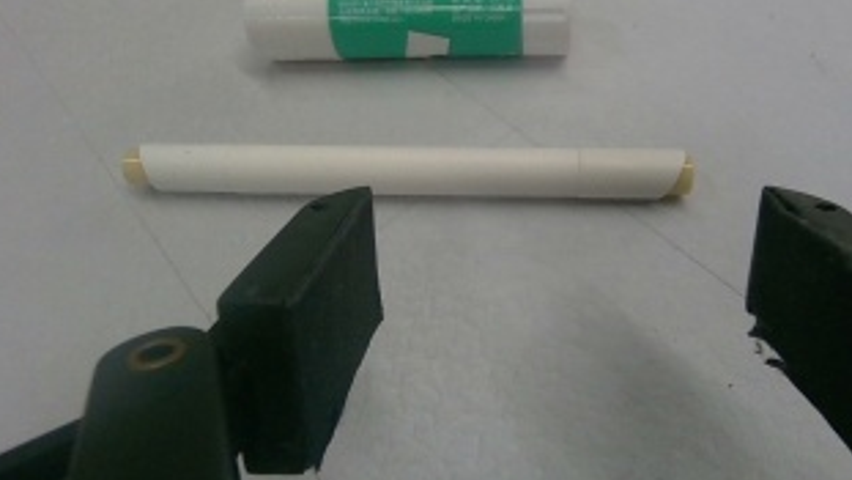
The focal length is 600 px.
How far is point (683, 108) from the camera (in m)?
0.18
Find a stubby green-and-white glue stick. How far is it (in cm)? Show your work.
Position in the image: (406, 15)
Endpoints: (245, 17), (568, 12)
Span in the image = sqrt((568 - 245)**2 + (17 - 12)**2) = 323 px
Physical span ~ 9.6 cm
Depth = focal length * physical span / span in the image = 600 * 9.6 / 323 = 17.8 cm
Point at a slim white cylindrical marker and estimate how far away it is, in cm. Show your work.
Position in the image: (404, 171)
Endpoints: (124, 169), (691, 175)
Span in the image = sqrt((691 - 124)**2 + (175 - 169)**2) = 567 px
Physical span ~ 14.9 cm
Depth = focal length * physical span / span in the image = 600 * 14.9 / 567 = 15.8 cm
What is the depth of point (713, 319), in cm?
13.8
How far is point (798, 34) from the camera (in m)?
0.20
